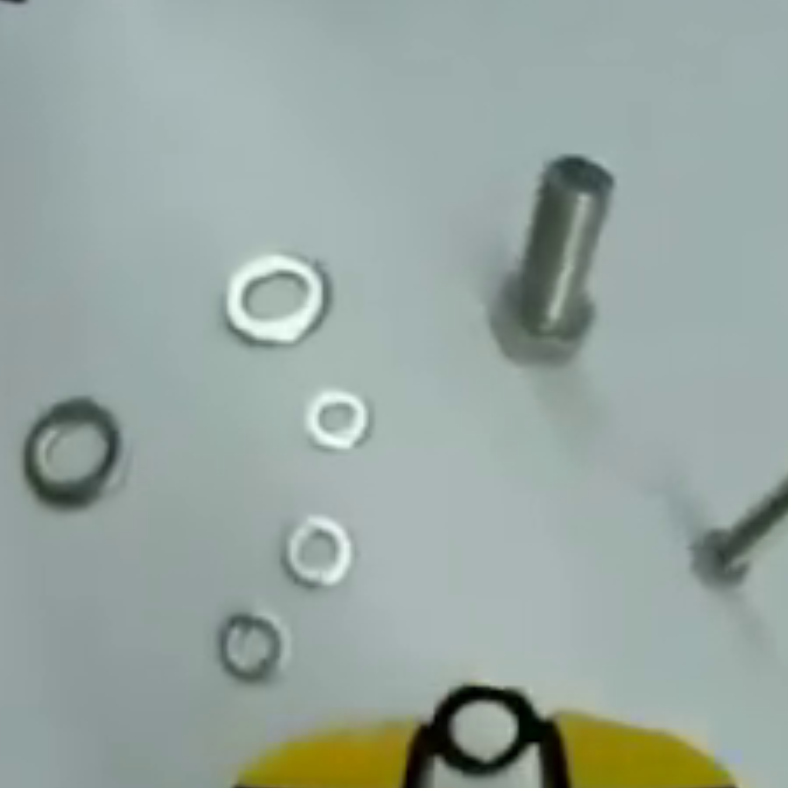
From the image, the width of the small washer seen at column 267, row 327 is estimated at 1.3 inches.
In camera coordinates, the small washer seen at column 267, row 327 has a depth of 9.1 inches.
